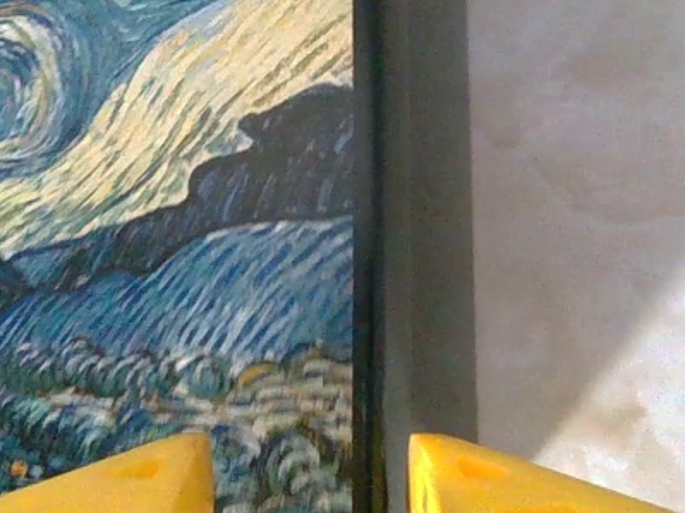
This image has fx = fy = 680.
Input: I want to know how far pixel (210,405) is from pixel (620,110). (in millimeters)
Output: 124mm
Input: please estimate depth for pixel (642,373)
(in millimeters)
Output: 161mm
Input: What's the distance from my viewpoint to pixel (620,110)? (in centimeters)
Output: 16.7cm
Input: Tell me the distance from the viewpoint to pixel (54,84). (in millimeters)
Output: 122mm
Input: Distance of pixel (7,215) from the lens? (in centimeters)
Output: 12.3cm
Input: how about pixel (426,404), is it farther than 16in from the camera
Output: nope
